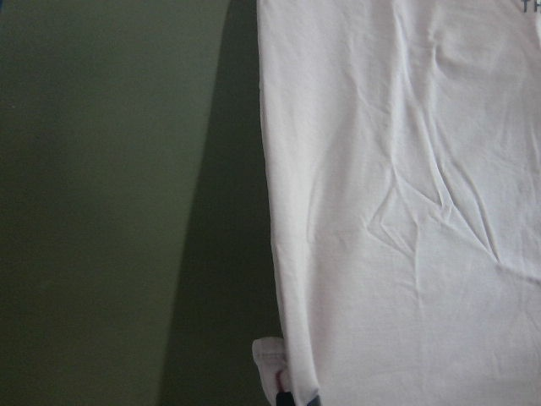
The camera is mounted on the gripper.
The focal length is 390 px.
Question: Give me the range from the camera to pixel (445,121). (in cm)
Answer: 26.1 centimeters

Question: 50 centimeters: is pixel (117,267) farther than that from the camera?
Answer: no

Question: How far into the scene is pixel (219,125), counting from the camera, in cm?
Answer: 24.5 centimeters

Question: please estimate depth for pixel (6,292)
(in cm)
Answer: 21.8 centimeters

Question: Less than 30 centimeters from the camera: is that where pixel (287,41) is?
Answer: yes

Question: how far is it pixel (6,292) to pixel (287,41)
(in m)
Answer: 0.225 meters

